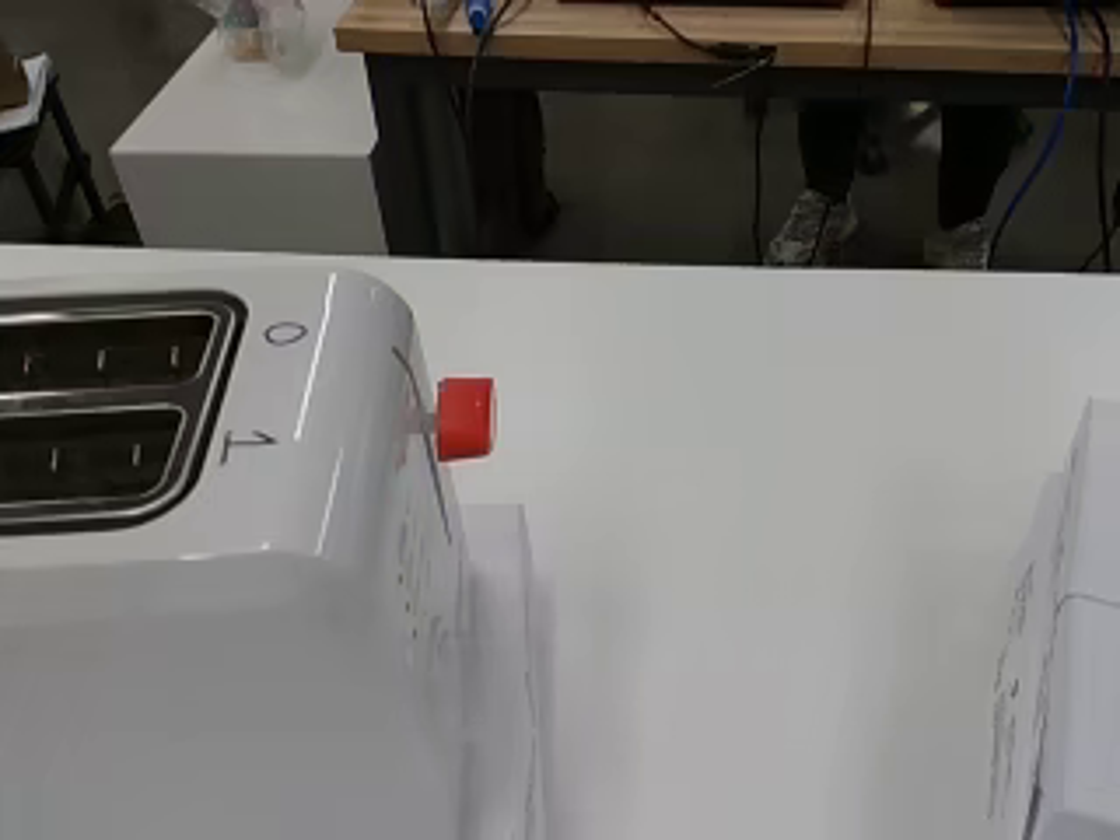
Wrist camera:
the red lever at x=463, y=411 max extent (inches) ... 1.1
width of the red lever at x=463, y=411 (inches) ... 0.8
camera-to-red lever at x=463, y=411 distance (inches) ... 14.7
